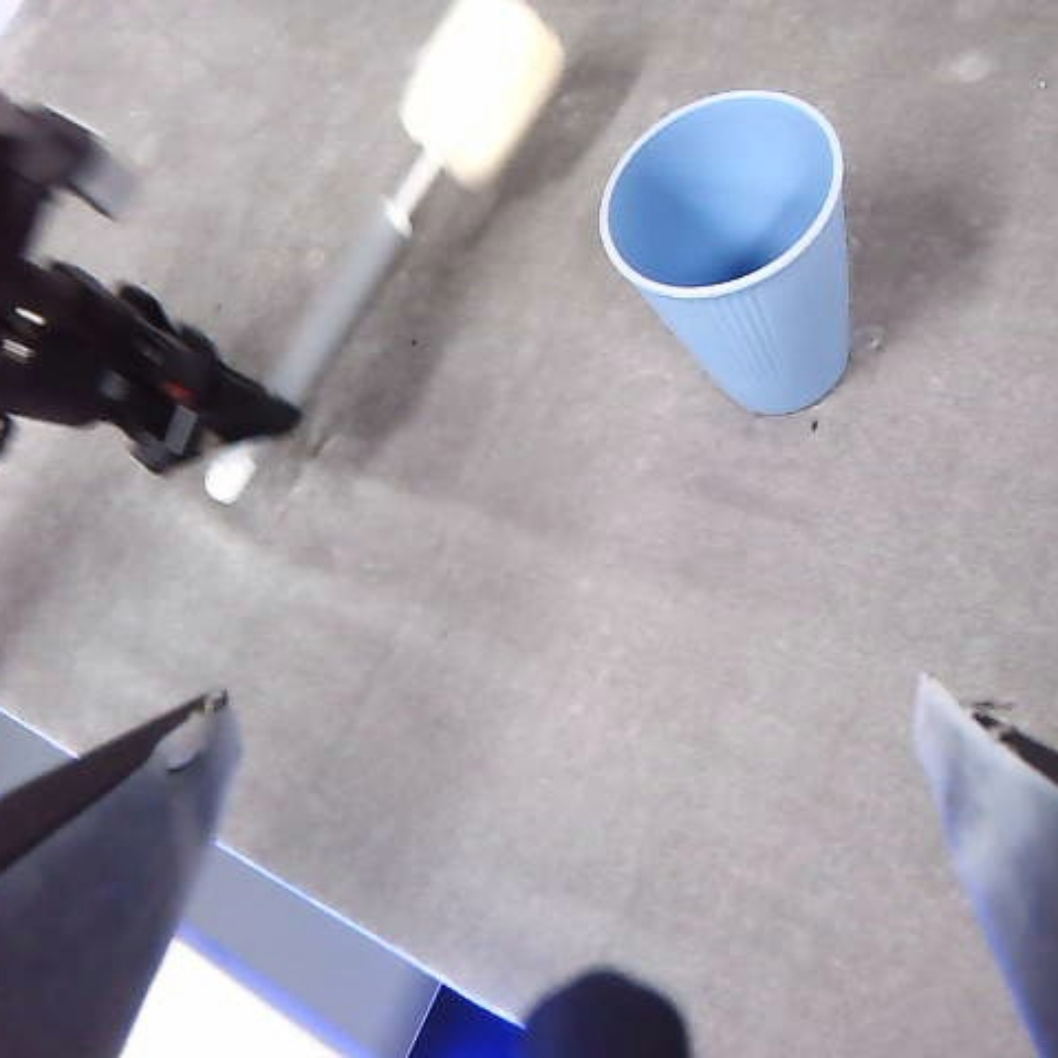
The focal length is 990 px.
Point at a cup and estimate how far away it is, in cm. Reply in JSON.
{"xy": [730, 247], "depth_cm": 39.9}
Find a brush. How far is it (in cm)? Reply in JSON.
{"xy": [369, 247], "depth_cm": 50.6}
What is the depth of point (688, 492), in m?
0.414
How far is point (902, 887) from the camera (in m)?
0.330
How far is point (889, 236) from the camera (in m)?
0.425
